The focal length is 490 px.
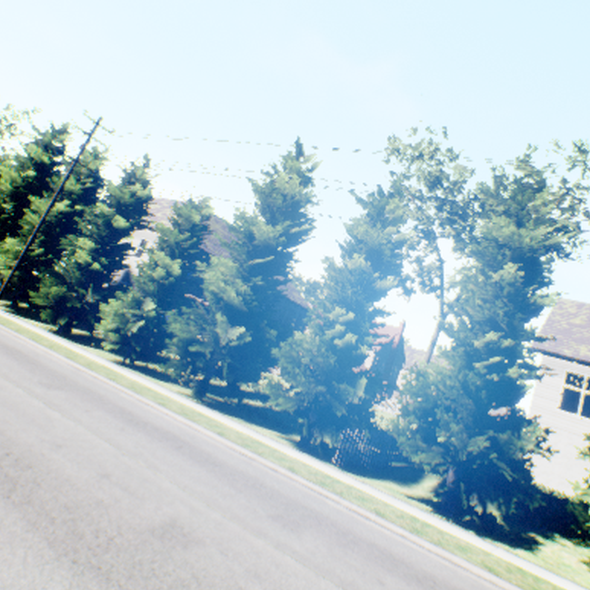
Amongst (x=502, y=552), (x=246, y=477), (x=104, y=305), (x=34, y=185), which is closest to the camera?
(x=246, y=477)

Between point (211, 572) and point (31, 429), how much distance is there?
5021mm

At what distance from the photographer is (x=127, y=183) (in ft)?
92.2

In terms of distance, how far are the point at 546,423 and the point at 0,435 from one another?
2209 centimetres

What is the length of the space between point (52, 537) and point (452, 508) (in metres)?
12.5

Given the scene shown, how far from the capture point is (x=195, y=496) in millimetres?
9118

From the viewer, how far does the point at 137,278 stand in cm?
2459

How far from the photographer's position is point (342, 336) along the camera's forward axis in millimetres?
18648

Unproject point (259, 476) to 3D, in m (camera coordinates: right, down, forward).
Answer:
(-0.71, 4.16, 12.14)

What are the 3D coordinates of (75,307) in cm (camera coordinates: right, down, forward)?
(-1155, 46, 2835)

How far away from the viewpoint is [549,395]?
904 inches

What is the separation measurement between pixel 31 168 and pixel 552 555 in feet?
118

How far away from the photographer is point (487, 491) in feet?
45.4

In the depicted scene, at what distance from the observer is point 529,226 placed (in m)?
15.1

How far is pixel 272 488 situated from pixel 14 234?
105 ft

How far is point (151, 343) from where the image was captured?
24.1 meters

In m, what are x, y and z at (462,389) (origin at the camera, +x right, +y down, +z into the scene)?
(5.29, 2.90, 15.02)

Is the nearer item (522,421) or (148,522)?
(148,522)

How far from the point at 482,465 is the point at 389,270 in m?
7.55

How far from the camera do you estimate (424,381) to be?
1522 centimetres

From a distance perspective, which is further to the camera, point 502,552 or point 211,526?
point 502,552

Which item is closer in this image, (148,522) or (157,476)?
(148,522)

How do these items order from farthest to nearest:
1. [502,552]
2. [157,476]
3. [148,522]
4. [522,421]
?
1. [522,421]
2. [502,552]
3. [157,476]
4. [148,522]
